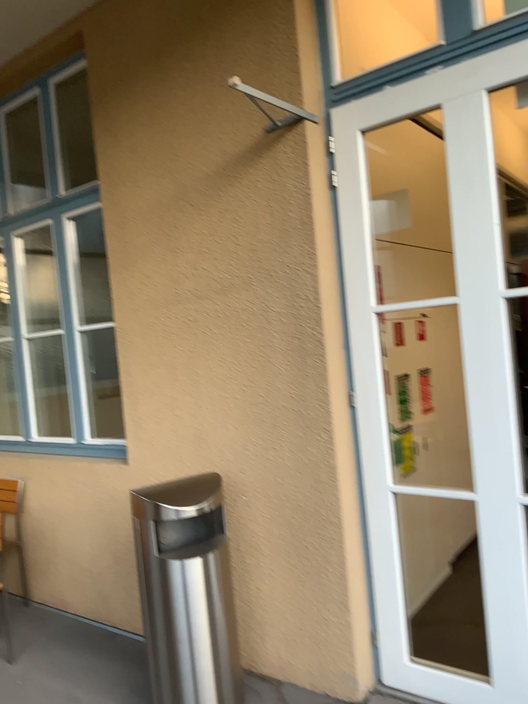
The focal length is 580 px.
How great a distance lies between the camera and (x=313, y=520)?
2613 millimetres

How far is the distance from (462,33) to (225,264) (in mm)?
1411

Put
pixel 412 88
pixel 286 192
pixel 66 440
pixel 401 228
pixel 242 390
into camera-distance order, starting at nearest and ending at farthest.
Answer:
pixel 412 88
pixel 286 192
pixel 242 390
pixel 401 228
pixel 66 440

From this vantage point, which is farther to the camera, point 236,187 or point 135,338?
point 135,338

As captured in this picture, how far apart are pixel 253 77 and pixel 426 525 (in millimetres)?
2742

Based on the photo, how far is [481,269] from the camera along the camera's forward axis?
2.23m

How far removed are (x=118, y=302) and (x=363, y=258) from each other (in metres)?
1.47

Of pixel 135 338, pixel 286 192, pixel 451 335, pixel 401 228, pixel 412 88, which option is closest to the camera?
pixel 412 88

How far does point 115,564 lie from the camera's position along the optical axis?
3.45 meters

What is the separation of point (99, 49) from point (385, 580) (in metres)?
3.13

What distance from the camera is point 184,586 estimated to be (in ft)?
7.72

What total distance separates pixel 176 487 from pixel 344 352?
0.92 m

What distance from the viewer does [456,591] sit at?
11.4 ft

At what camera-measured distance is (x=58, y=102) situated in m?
4.27

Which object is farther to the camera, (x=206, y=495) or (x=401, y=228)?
(x=401, y=228)

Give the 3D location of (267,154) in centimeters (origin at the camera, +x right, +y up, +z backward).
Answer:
(2, 86, -264)

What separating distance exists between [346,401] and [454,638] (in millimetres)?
1419

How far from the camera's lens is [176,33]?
115 inches

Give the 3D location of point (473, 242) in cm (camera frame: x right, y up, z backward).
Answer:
(80, 39, -223)

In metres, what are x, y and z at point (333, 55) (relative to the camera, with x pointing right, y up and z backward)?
(0.32, 1.31, -2.66)

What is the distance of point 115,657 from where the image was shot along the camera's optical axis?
3133 mm

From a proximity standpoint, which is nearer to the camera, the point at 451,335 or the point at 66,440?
the point at 66,440

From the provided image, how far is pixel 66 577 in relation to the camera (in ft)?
12.5
